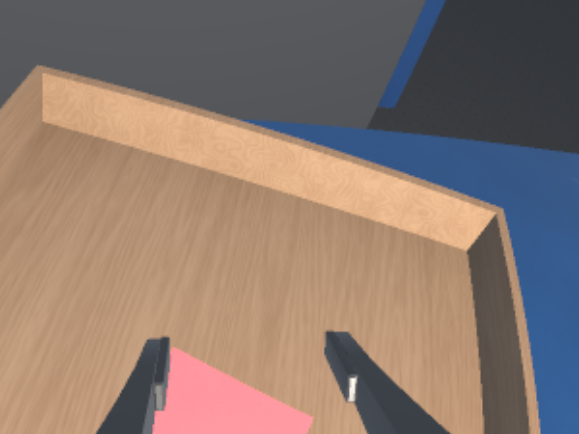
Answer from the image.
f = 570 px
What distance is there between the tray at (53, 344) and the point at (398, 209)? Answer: 0.165 m.
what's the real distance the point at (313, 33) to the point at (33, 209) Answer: 0.535 m.
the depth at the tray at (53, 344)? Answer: 0.178 m.
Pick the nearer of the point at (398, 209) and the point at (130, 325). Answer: The point at (130, 325).
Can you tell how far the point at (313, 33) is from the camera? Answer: 0.680 m.
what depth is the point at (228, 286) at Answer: 0.220 m.
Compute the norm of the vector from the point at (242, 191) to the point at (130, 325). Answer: 0.088 m.
